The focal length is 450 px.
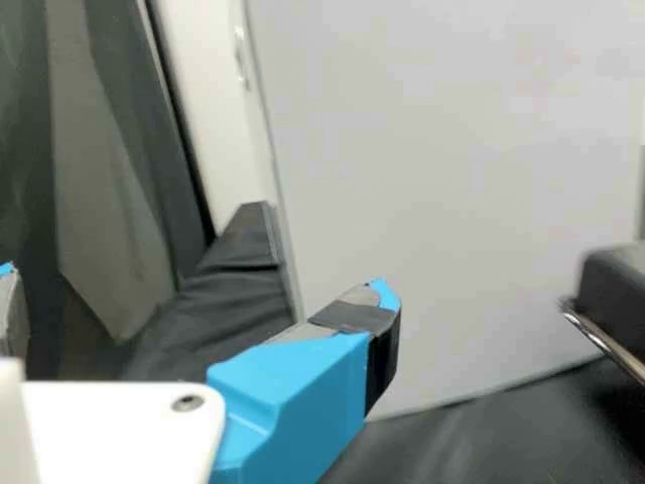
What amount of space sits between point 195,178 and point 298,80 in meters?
1.015

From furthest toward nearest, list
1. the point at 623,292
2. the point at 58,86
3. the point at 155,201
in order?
1. the point at 155,201
2. the point at 58,86
3. the point at 623,292

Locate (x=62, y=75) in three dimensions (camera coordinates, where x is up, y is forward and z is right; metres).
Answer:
(0.277, 0.753, -0.423)

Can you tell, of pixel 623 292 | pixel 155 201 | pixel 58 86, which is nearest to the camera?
pixel 623 292

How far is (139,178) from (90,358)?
0.385 m

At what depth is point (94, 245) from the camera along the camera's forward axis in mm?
801

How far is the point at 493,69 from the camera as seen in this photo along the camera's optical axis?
0.299 metres

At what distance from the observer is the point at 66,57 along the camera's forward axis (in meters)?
0.765

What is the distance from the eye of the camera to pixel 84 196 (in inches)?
30.91

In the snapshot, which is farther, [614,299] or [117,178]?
[117,178]

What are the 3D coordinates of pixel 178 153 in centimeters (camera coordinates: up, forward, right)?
(23.2, 116.8, -36.5)

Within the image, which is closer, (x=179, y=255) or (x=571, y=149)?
(x=571, y=149)

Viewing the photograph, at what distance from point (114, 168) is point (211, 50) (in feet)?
1.415

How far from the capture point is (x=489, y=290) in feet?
1.148

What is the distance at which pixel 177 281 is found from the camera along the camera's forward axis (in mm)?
1108

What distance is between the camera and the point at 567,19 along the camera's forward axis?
30.0 centimetres

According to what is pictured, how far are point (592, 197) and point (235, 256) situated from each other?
0.592 metres

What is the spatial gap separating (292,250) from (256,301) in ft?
1.046

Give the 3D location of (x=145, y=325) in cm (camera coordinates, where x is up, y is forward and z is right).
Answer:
(-17.0, 94.5, -36.4)

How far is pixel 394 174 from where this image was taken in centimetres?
30.7

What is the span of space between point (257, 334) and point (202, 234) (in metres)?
0.788

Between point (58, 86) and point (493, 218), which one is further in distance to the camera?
point (58, 86)

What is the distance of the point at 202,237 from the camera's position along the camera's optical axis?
1.268 meters
